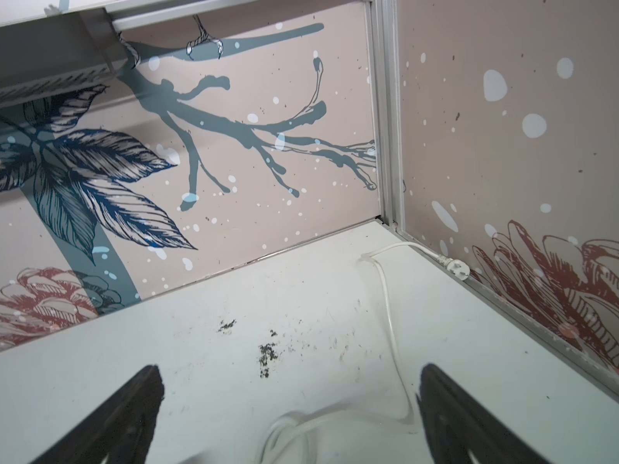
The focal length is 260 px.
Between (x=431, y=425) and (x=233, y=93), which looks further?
(x=233, y=93)

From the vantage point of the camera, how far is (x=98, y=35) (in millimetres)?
269

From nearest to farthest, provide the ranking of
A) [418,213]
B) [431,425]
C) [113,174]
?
[431,425], [113,174], [418,213]

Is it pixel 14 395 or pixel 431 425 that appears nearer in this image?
pixel 431 425

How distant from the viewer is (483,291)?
42.5cm

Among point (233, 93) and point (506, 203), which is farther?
point (233, 93)

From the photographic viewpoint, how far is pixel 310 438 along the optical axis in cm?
25.1

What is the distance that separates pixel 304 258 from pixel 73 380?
15.55 inches

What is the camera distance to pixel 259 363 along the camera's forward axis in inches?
12.98

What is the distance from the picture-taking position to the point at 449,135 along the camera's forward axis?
0.394 meters

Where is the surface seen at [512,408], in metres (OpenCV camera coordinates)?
(0.180, 0.148, 0.249)

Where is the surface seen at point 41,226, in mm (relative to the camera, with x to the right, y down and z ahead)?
(-480, -9, 430)

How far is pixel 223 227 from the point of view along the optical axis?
52.9 centimetres

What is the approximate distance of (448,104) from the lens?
37.6 cm

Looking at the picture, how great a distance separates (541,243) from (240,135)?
1.512 feet

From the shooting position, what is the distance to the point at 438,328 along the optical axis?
33.0cm

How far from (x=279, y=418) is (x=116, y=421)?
24.3 centimetres

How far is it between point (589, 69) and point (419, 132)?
0.772 ft

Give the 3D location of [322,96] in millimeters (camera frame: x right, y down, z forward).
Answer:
(22, -238, 488)

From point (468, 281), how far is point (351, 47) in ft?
1.392

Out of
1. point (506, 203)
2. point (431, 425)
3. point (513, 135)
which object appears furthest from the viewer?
point (506, 203)

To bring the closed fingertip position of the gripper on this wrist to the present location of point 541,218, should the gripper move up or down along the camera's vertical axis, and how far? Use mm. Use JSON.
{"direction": "up", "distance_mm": 64}

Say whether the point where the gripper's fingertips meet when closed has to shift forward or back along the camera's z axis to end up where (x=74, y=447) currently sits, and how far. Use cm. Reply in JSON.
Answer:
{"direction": "back", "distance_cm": 3.8}

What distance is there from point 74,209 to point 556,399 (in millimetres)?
689

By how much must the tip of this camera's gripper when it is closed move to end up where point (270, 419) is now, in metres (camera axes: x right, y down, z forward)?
(-0.033, 0.134, 0.177)

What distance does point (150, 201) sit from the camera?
0.471m

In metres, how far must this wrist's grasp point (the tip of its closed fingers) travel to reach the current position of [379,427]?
0.211
